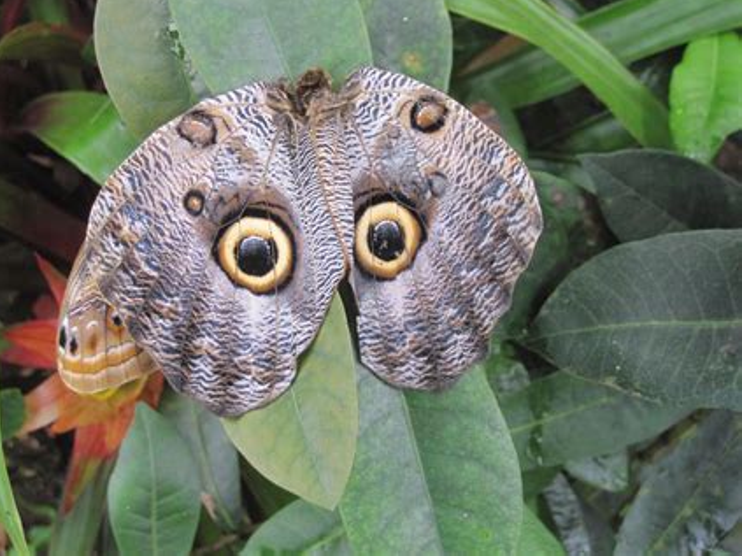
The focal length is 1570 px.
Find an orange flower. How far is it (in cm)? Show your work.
Location: (65, 402)
Endpoints: (37, 256), (102, 462)
Apparent size = √((102 − 37)² + (462 − 256)²) = 216 px
True size ≈ 6.1 cm
Distance from the camera = focal length × true size ÷ apparent size = 1570 × 6.1 ÷ 216 = 44.3 cm
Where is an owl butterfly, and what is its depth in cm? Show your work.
Location: (293, 235)
Endpoints: (65, 299), (532, 186)
Apparent size = √((532 − 65)² + (299 − 186)²) = 480 px
True size ≈ 10.9 cm
Distance from the camera = focal length × true size ÷ apparent size = 1570 × 10.9 ÷ 480 = 35.7 cm
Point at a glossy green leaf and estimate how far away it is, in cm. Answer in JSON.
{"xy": [558, 42], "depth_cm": 43.9}
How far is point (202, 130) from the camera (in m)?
0.350
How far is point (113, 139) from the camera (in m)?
0.415
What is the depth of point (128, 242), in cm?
35.1
